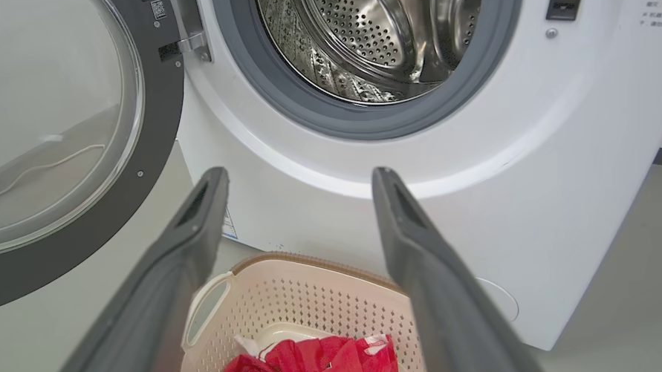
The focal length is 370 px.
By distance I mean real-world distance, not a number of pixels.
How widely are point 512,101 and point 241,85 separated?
1.104ft

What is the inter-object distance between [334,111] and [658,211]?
28.46 inches

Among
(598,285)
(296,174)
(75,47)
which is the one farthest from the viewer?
(598,285)

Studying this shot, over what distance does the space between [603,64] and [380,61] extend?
1.694ft

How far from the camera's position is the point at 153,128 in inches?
17.11

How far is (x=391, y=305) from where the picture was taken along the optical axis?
518 millimetres

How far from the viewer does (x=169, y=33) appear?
1.391ft

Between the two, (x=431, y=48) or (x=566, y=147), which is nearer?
(x=566, y=147)

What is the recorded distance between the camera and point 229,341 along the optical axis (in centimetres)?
52.6

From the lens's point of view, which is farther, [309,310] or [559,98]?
[309,310]

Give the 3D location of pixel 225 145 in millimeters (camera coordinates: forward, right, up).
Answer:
(562, -168, 63)

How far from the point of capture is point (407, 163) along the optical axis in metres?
0.466

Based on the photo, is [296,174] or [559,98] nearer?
[559,98]

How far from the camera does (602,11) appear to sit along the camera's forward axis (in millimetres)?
298

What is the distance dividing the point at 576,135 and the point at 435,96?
13.3cm

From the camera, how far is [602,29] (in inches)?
11.96

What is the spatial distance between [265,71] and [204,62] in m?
0.094

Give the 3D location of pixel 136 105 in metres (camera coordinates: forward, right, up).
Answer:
(0.411, -0.234, 0.096)

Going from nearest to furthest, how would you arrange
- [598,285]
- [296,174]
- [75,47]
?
1. [75,47]
2. [296,174]
3. [598,285]

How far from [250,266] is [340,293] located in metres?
0.138

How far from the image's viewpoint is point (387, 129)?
450 mm

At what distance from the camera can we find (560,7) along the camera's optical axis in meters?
0.311

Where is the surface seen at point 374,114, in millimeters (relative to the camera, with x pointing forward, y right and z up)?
(457, 52, 88)
